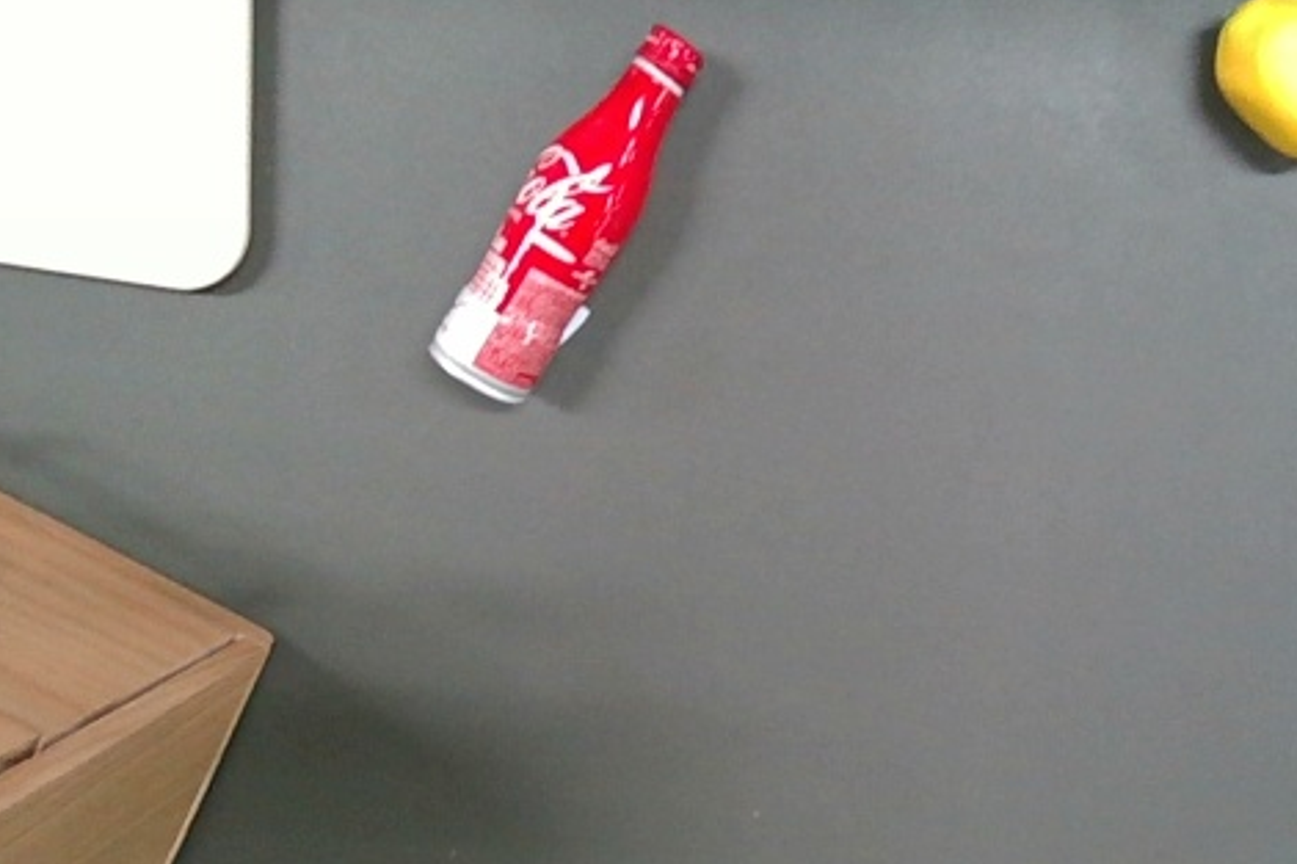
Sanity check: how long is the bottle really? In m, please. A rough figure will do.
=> 0.18 m
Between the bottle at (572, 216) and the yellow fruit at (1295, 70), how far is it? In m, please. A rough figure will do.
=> 0.33 m
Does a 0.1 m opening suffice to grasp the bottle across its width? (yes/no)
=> yes
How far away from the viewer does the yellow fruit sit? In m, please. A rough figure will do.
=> 0.47 m
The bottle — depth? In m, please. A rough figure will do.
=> 0.48 m
